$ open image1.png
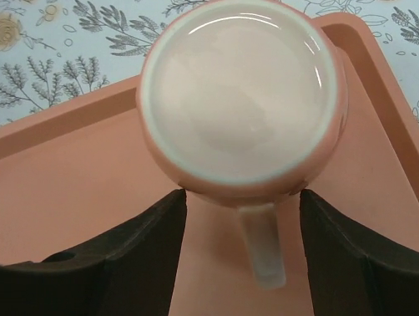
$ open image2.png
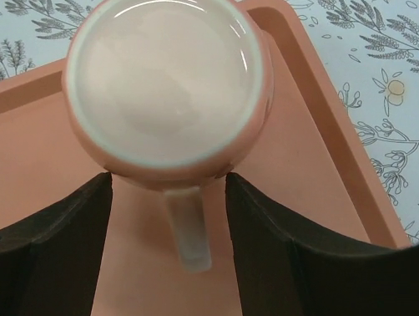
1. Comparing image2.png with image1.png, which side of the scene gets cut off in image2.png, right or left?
Left.
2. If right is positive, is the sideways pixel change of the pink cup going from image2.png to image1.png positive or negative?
Positive.
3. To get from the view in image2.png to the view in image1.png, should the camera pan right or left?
Left.
